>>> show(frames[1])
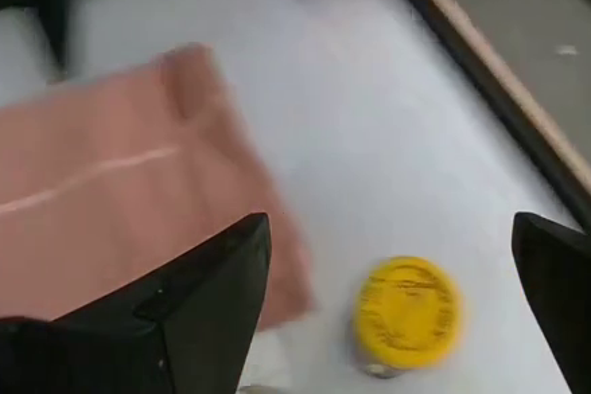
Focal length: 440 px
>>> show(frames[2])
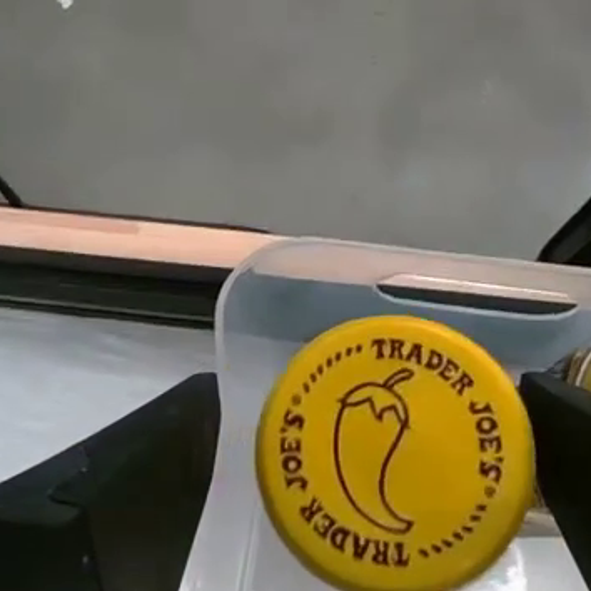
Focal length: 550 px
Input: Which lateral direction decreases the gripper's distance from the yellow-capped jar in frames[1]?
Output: right
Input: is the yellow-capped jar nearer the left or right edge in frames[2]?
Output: right
